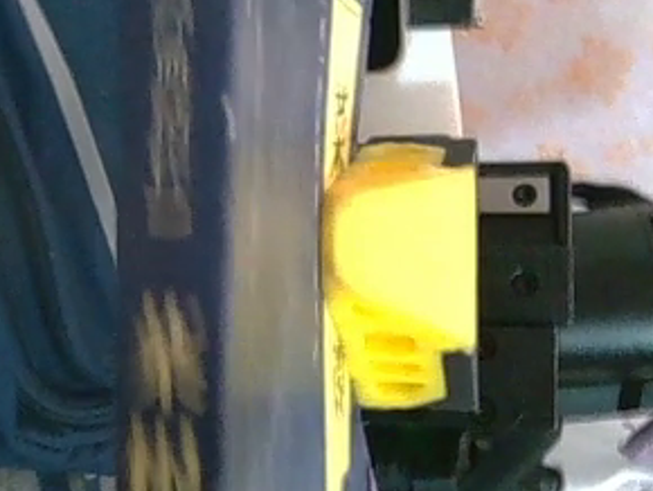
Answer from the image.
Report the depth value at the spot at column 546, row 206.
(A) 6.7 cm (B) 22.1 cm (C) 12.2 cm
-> (B) 22.1 cm
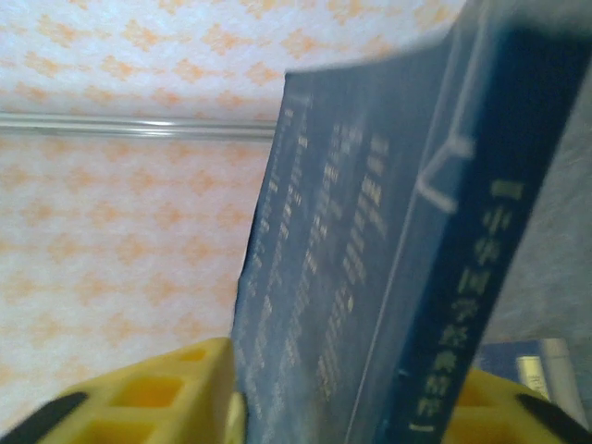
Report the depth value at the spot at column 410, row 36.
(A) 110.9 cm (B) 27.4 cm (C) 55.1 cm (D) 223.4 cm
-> (C) 55.1 cm
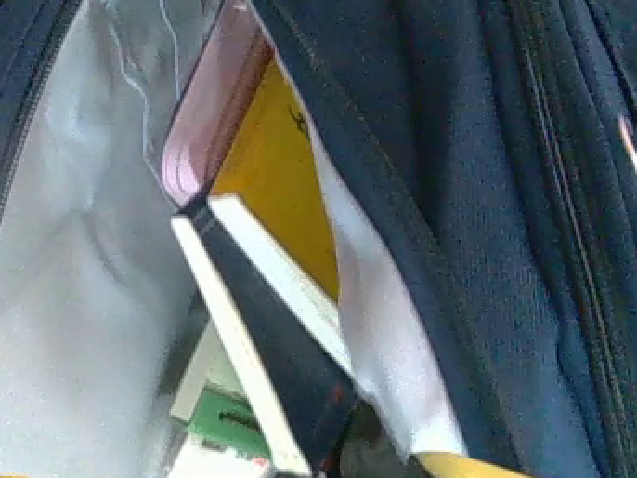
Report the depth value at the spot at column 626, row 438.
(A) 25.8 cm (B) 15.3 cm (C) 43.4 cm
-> (B) 15.3 cm
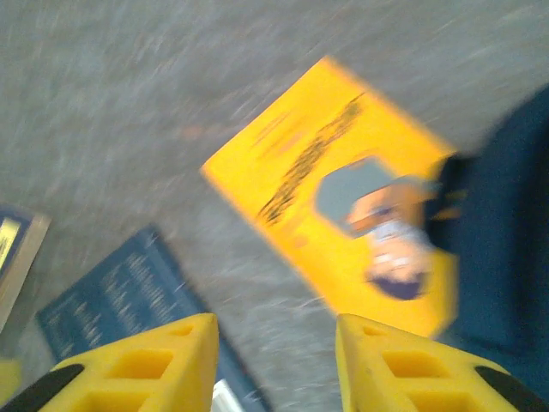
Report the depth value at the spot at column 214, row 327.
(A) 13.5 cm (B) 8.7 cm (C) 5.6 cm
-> (B) 8.7 cm
